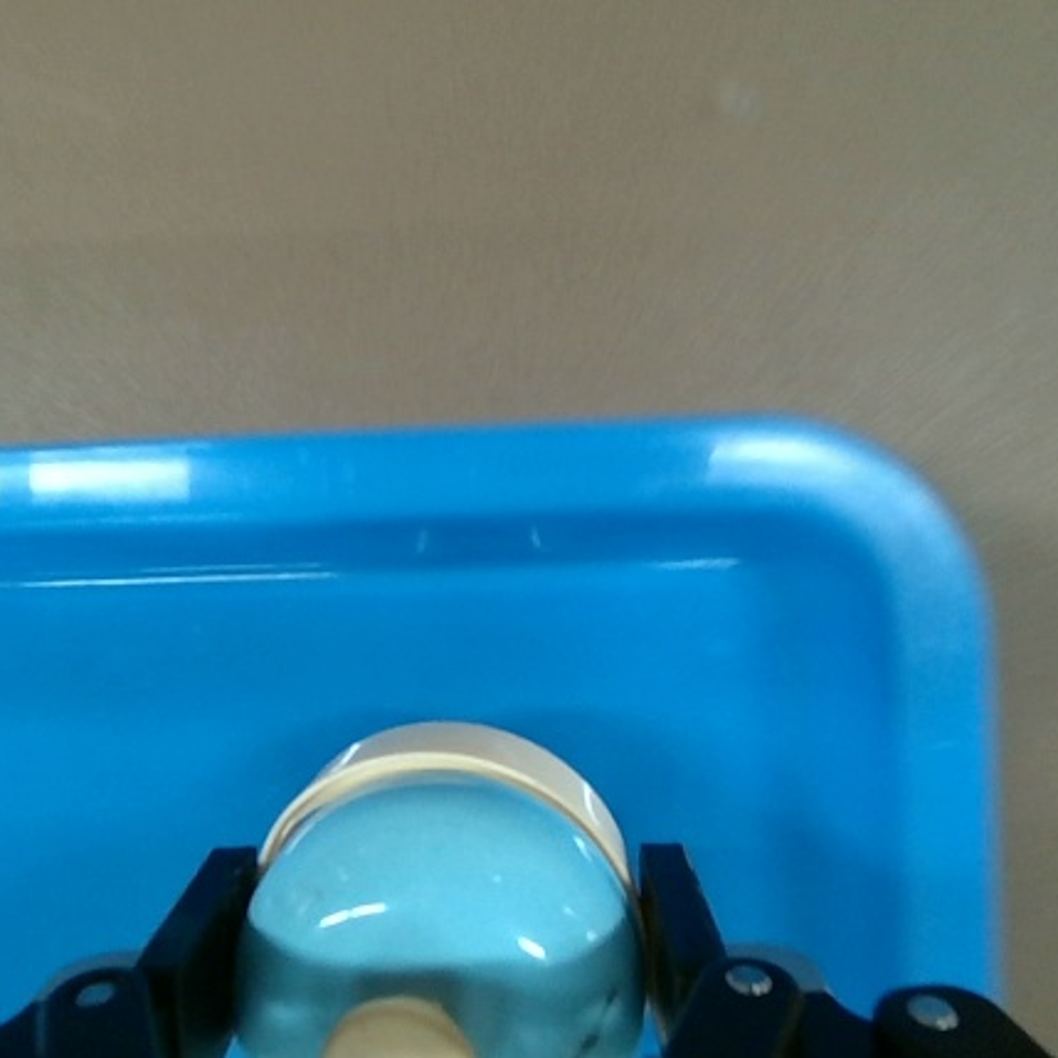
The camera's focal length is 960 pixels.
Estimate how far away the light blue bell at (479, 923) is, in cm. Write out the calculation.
Actual size ~ 5.5 cm
Edges: (242, 923), (642, 923)
Apparent size = 642 - 242 = 400 px
Distance = focal length * actual size / apparent size = 960 * 5.5 / 400 = 13.2 cm
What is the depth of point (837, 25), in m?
0.175
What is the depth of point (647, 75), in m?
0.177
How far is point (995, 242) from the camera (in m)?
0.174
